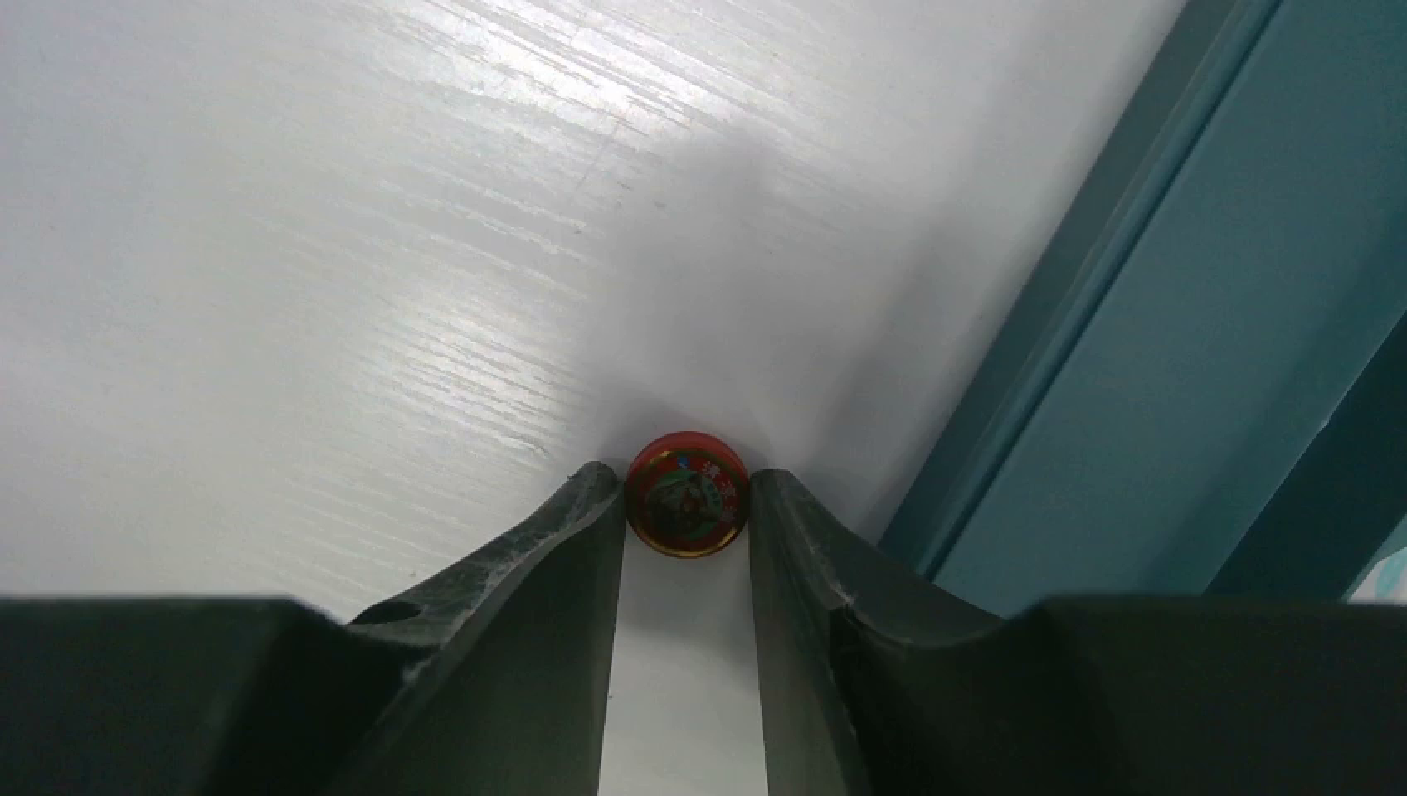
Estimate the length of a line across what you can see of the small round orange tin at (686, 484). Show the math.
Real span ≈ 2.5 cm
Edges: (686, 431), (686, 556)
Apparent span = 556 - 431 = 125 px
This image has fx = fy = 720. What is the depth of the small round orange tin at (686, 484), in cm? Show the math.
Distance = focal length · real span / apparent span = 720 · 2.5 / 125 = 14.4 cm
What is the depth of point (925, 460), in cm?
14.8
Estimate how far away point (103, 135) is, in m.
0.13
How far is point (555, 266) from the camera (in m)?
0.14
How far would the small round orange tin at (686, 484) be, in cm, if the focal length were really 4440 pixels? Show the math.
Distance = focal length · real span / apparent span = 4440 · 2.5 / 125 = 88.8 cm
